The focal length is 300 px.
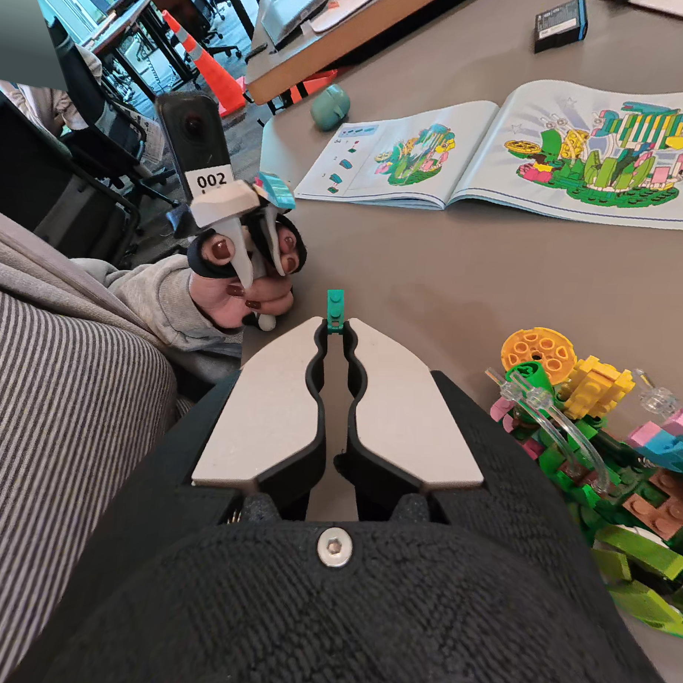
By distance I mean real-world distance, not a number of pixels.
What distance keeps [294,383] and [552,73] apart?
38.4cm

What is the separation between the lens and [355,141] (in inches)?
14.21

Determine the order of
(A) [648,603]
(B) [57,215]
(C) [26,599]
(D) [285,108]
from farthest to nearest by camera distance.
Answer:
(B) [57,215]
(D) [285,108]
(C) [26,599]
(A) [648,603]

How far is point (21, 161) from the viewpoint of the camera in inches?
43.49

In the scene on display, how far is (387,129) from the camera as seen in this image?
1.127 ft

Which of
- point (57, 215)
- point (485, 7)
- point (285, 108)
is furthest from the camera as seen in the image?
point (57, 215)

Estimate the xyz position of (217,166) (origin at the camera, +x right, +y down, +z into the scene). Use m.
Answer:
(-0.105, -0.148, 0.251)

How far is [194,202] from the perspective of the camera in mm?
170

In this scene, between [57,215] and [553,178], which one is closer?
[553,178]

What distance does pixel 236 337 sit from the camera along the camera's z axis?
301 millimetres

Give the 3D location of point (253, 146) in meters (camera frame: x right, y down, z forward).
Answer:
(-0.642, -1.417, 2.163)

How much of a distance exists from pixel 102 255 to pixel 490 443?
1795 mm

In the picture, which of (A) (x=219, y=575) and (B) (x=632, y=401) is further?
(B) (x=632, y=401)

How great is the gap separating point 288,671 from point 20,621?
206 millimetres

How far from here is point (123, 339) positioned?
25.1 cm

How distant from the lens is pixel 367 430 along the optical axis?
0.075m

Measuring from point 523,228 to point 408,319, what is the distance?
0.353 ft

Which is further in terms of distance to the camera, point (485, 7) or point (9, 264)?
point (485, 7)

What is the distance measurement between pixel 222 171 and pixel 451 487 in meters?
0.289

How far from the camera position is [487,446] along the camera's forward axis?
0.072m

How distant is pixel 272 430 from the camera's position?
0.246ft

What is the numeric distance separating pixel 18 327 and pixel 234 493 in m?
0.242

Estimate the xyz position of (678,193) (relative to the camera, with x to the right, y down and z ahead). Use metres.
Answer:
(0.212, -0.093, 0.190)
